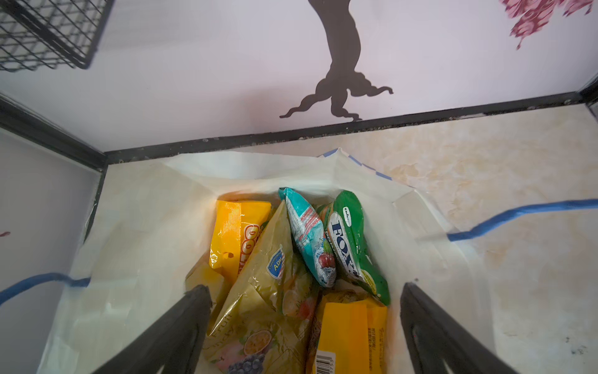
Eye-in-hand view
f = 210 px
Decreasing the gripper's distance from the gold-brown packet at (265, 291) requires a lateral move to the left.
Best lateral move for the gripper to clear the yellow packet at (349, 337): left.
